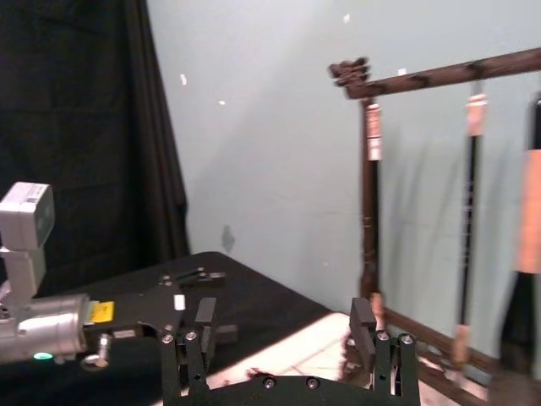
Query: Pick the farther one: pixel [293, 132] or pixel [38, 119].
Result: In this photo, of pixel [293, 132] and pixel [38, 119], the more distant one is pixel [38, 119].
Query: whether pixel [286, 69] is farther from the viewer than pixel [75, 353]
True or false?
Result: true
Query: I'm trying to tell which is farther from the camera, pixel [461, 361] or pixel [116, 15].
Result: Of pixel [461, 361] and pixel [116, 15], the one with the larger depth is pixel [116, 15].
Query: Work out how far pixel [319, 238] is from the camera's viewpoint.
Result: Pixel [319, 238] is at a depth of 58.3 cm.
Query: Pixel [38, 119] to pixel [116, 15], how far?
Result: Going straight from pixel [38, 119] to pixel [116, 15] covers 36.2 cm.
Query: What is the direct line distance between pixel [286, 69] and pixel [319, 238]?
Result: The Euclidean distance from pixel [286, 69] to pixel [319, 238] measures 29.5 cm.
